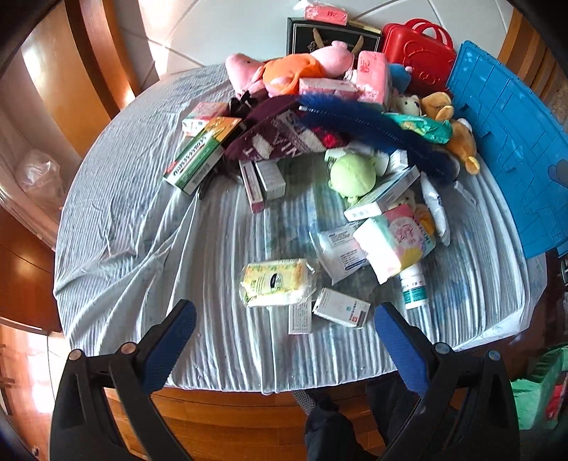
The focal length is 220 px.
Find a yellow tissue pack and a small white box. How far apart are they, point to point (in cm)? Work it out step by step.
Yellow tissue pack: pixel (277, 282), depth ≈ 24.2 cm
Small white box: pixel (341, 307), depth ≈ 23.6 cm
Difference in the image plane ≈ 7.8 cm
Depth difference = 24.2 - 23.6 = 0.6 cm
Distance = sqrt(difference in the image plane^2 + depth difference^2) = sqrt(7.8^2 + 0.6^2) = 7.8 cm
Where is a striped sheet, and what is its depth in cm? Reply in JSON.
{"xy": [149, 220], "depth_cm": 30.1}
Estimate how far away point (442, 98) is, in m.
0.277
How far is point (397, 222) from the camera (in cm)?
23.9
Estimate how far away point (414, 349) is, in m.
0.067
